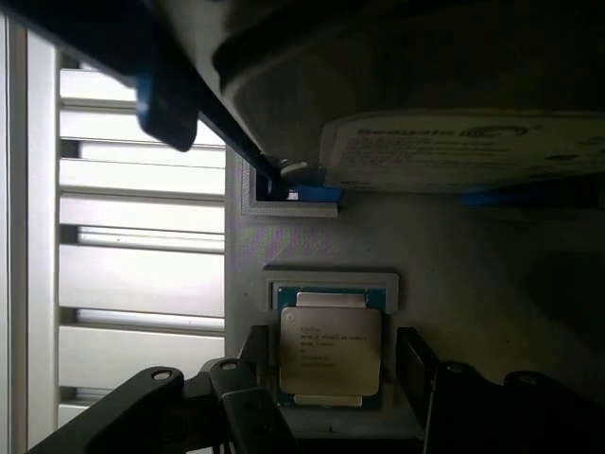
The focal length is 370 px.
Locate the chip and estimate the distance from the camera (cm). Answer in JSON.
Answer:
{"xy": [330, 350], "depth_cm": 15.4}

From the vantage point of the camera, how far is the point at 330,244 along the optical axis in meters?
0.164

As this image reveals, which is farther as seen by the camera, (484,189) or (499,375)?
(499,375)

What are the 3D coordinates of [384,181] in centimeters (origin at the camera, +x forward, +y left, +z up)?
(11.4, -2.5, 1.5)

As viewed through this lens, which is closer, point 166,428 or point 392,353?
point 166,428

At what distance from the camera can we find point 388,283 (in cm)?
15.5

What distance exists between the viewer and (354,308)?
154 mm

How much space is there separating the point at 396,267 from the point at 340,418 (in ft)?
0.245

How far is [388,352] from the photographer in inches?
6.53

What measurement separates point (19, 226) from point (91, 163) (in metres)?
0.048

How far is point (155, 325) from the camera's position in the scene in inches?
7.03

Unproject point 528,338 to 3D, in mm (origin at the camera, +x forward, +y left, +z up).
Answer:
(164, -101, -47)

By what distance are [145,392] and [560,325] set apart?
6.65 inches

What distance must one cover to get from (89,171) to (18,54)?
2.44 inches

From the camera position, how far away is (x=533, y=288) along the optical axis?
16.2 centimetres

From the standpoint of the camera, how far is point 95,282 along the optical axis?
0.176 m

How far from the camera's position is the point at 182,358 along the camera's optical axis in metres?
0.177

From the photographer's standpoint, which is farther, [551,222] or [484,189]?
[551,222]
